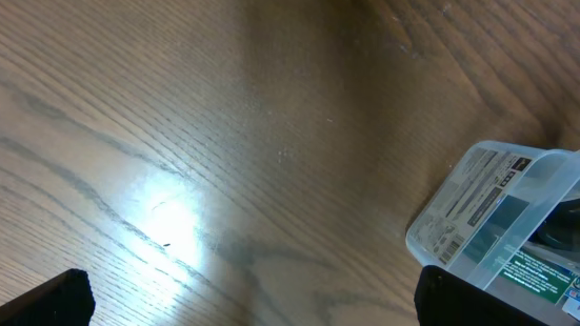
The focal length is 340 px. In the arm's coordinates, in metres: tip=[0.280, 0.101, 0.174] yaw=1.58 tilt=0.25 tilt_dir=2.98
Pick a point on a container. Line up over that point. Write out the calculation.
Container: at (511, 180)
Going straight down, the gripper lands at: (234, 159)
Gap right in the image ≈ 0.180 m
Gap up in the image ≈ -0.003 m
Image right, in the arm's axes = (cos(yaw), sin(yaw)) = (cos(1.58), sin(1.58)) = (-0.009, 1.000)
Image up, in the arm's axes = (-sin(yaw), cos(yaw)) = (-1.000, -0.009)
Move = gap right × image right + gap up × image up = 0.180 × (-0.009, 1.000) + (-0.003) × (-1.000, -0.009) = (0.001, 0.180) m
Target = tip + move = (0.280, 0.101) + (0.001, 0.180) = (0.281, 0.281) m
Length of the move = √(0.001² + 0.180²) = 0.180 m
Lined up before moving (within 0.02 m)? 0.180 ≥ 0.02, so no
